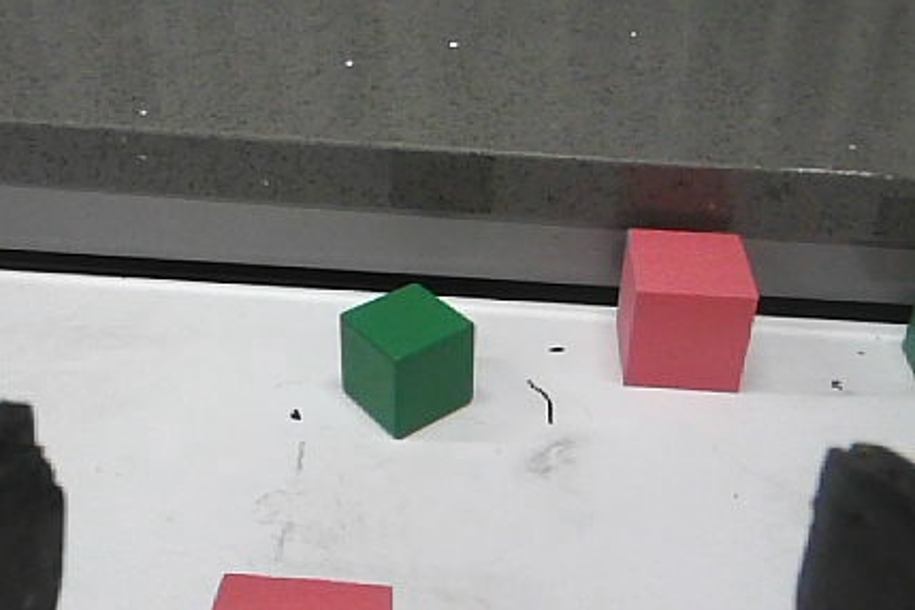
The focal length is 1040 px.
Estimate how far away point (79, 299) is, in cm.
58.9
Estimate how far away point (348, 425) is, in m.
0.51
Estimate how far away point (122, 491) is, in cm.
46.6
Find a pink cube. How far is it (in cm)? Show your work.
Position in the image: (685, 299)
Edge pixels: (682, 386), (693, 233)
Size in the image = √((693 - 682)² + (386 - 233)²) = 153 px
True size ≈ 8.0 cm
Distance from the camera = focal length × true size / size in the image = 1040 × 8.0 / 153 = 54.4 cm
